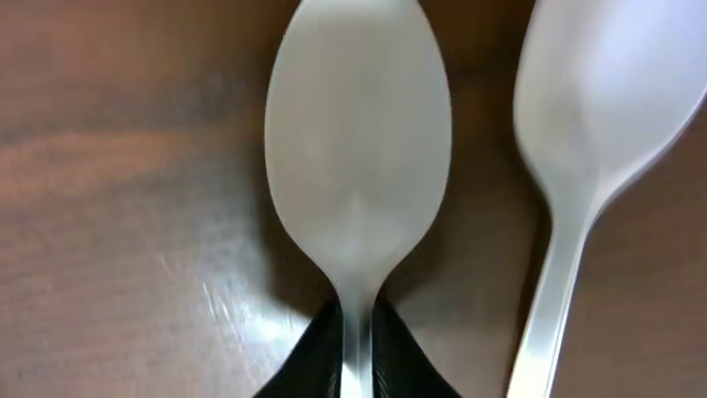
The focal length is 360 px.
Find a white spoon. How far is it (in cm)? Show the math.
Pixel: (359, 111)
Edge pixels: (273, 198), (441, 198)
Span in the image = 441 - 273 = 168 px
Physical span ≈ 3.8 cm
Distance = focal length · physical span / span in the image = 360 · 3.8 / 168 = 8.1 cm
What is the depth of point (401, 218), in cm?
8.2
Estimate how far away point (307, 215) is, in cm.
8.1
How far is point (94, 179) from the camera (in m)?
0.086
